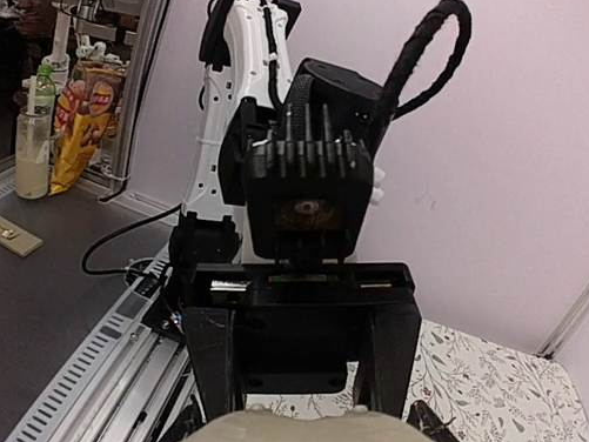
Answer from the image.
Can you estimate how far the spot at pixel (x=547, y=333) is from the spot at pixel (x=361, y=198), in centimetres?
Answer:
91.2
Tell me the distance between the spot at pixel (x=176, y=370) and the spot at pixel (x=202, y=179). I need it in centimetres.
Answer:
24.2
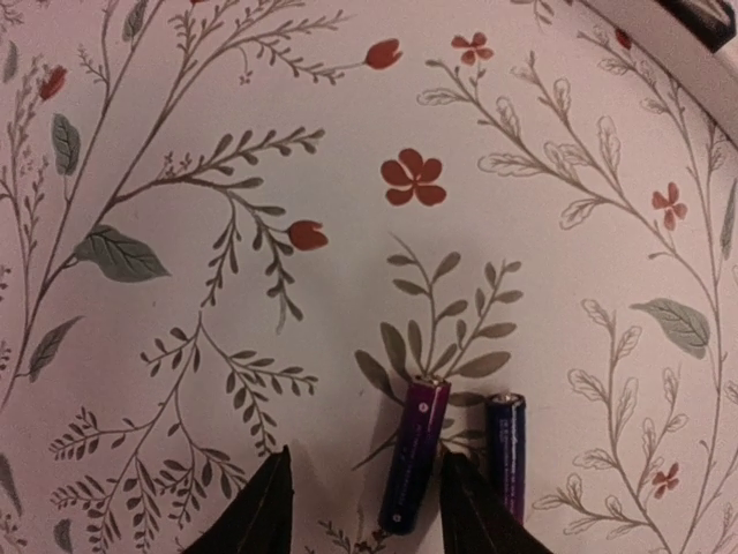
Can you estimate how far the spot at pixel (x=625, y=446) is from the spot at pixel (x=637, y=537), in centimetres?
Answer:
3.9
Tell me the distance between the spot at pixel (x=268, y=52) and the spot at pixel (x=502, y=432). I need it in centimetres.
Answer:
12.4
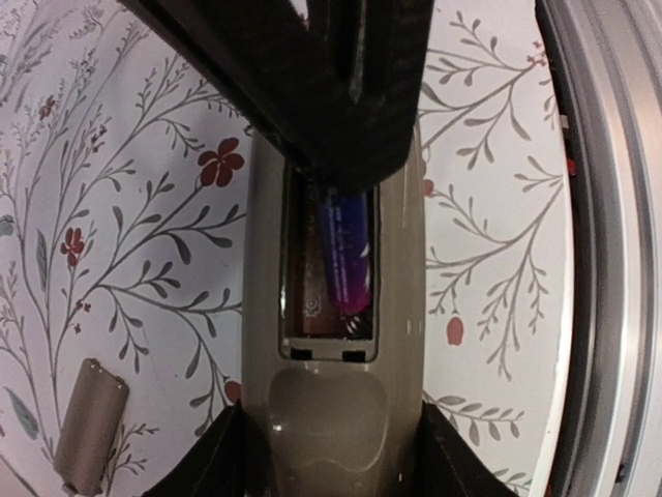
Can you estimate how far the spot at pixel (x=518, y=459) is from the spot at pixel (x=446, y=400), in centimetres?
Answer:
3.5
Tell me the distance between the spot at pixel (x=579, y=416) and the spot at pixel (x=506, y=220). I need it in centimetres.
Answer:
7.8
